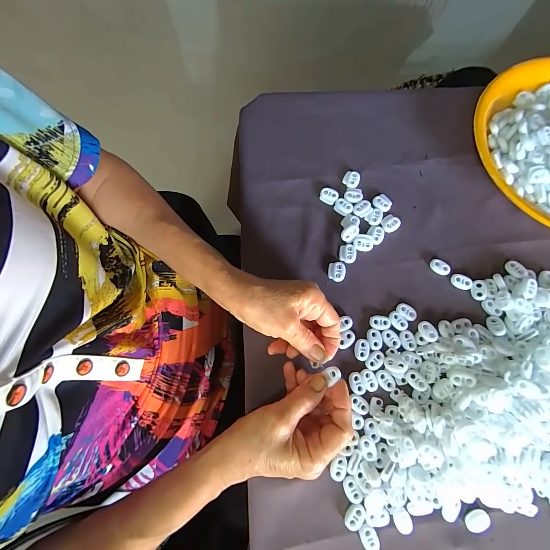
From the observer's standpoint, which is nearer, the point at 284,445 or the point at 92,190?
the point at 284,445

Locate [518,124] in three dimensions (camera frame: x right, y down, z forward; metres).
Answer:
(0.291, -0.181, 0.340)

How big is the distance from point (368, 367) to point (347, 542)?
0.158m

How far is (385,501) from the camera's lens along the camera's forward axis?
0.870ft

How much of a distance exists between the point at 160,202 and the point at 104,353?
0.147 metres

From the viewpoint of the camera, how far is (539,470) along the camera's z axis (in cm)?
26.5

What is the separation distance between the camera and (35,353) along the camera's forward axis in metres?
0.158

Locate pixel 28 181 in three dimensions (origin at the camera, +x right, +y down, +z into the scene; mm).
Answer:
(-169, -64, 195)

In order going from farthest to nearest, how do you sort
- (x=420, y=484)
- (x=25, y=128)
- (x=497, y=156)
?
(x=497, y=156), (x=420, y=484), (x=25, y=128)

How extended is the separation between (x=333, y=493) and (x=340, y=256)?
238mm

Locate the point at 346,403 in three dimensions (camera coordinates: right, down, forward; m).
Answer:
(0.060, 0.109, 0.241)

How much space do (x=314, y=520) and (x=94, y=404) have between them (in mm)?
226

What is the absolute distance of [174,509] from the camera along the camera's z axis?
226mm

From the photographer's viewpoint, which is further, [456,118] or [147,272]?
[456,118]

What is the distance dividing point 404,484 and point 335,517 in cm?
7.3

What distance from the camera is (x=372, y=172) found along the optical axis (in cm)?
35.8

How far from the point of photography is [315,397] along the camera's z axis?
9.63 inches

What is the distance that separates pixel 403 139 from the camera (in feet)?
1.216

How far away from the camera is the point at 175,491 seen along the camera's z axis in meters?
0.231

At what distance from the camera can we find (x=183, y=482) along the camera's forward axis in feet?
0.765

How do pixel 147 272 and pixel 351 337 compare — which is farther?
pixel 351 337

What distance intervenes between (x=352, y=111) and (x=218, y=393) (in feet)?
1.339

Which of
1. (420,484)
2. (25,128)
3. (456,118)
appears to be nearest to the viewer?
(25,128)
